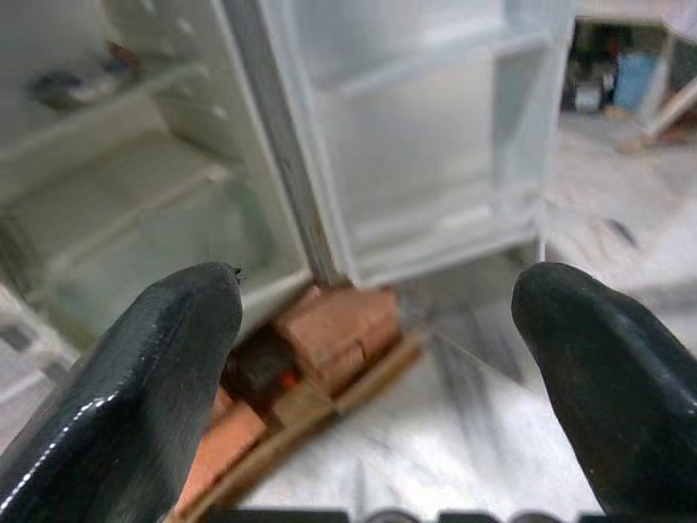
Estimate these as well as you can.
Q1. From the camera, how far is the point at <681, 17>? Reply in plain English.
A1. The z-distance from the camera to the point at <681, 17> is 1282 millimeters.

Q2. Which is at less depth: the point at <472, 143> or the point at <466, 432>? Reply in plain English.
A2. Of the point at <466, 432> and the point at <472, 143>, the one nearer the lens is the point at <472, 143>.

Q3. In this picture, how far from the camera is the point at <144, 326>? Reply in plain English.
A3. From where the picture was taken, the point at <144, 326> is about 66 millimeters away.

